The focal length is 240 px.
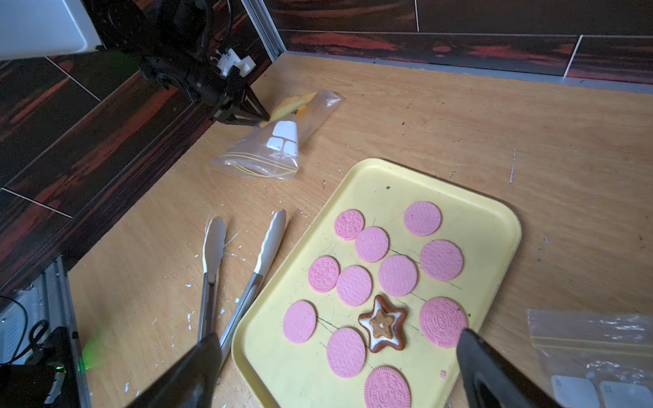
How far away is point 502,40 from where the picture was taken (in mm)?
353

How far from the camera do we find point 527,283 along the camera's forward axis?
223mm

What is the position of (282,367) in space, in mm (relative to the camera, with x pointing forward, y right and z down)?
(271, -48, 171)

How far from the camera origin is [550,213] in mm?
245

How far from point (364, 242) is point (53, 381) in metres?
0.490

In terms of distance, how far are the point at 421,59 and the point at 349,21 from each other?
0.547 feet

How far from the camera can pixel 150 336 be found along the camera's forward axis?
367 millimetres

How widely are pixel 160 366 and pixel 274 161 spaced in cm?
33.2

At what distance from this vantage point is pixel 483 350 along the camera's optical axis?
79mm

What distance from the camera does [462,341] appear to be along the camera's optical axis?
0.301ft

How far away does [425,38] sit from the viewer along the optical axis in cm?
42.8

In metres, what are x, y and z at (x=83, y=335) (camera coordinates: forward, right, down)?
(0.421, -0.410, 0.208)

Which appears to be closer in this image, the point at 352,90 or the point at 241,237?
the point at 241,237

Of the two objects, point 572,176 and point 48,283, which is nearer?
point 572,176

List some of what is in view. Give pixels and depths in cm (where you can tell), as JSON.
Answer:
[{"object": "yellow tray", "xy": [396, 178], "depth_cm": 33.8}, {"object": "clear resealable bag", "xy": [280, 141]}]

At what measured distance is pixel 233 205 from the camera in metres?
0.443

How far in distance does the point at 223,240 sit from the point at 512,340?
39.2 cm

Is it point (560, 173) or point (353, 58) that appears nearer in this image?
point (560, 173)
